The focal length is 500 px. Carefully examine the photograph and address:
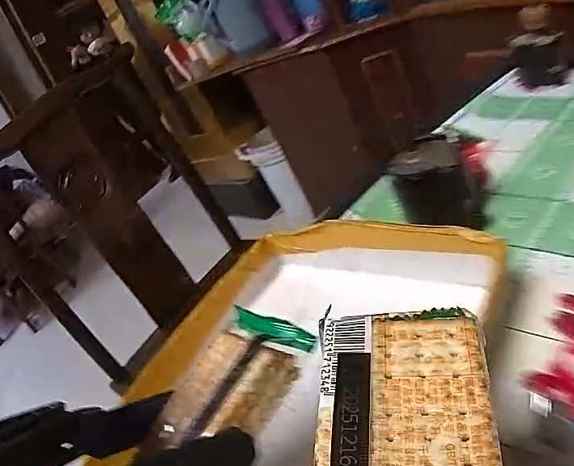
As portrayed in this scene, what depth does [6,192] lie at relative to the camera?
2.73 metres

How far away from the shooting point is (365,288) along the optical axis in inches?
12.31

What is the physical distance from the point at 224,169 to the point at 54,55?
2.00 meters

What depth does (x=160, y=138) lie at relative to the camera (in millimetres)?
976

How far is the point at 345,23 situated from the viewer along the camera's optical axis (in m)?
1.49

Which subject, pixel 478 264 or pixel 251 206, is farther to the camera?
pixel 251 206

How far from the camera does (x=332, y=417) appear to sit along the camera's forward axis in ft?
0.41

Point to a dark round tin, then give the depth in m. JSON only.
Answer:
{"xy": [437, 182], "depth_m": 0.325}

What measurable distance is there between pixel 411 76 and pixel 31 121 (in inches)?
41.61

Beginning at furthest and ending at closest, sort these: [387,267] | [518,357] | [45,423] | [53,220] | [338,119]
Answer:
1. [53,220]
2. [338,119]
3. [387,267]
4. [518,357]
5. [45,423]

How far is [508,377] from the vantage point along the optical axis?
227mm

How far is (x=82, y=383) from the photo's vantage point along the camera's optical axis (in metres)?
2.02

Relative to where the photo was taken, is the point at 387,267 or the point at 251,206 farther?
the point at 251,206

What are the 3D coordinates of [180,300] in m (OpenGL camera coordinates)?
(-0.218, -0.127, -0.990)

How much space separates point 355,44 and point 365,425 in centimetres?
142.3

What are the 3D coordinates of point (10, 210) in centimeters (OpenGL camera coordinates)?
(-169.7, 24.7, -272.7)

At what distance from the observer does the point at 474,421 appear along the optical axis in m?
0.12

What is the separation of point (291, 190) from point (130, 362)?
1290mm
